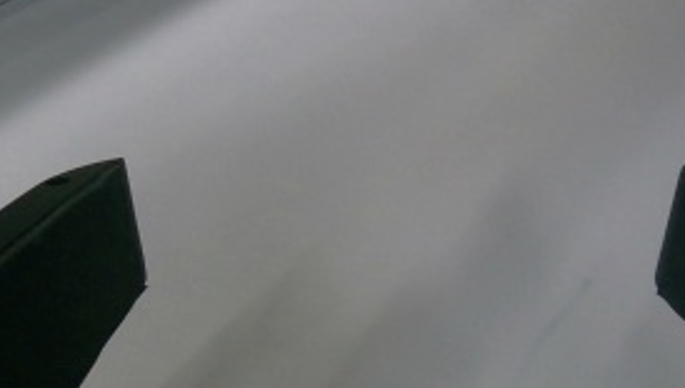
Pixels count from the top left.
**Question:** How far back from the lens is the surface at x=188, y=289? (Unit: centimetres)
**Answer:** It's roughly 13 cm from the lens.

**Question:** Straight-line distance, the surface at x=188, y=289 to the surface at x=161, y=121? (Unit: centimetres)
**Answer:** Estimated: 5 cm.

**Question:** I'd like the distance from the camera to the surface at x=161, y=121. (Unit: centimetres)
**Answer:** Approximately 16 cm.

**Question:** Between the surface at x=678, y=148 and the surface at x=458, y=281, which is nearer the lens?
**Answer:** It looks like the surface at x=458, y=281 is nearer.

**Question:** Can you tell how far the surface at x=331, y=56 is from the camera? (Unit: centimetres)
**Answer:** Roughly 17 cm.

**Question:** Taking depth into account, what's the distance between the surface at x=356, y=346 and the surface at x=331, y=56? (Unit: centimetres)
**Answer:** Around 9 cm.

